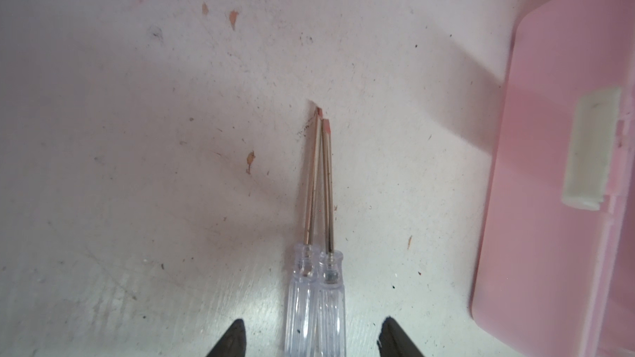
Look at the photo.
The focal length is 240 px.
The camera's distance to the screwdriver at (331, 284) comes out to thirteen centimetres.
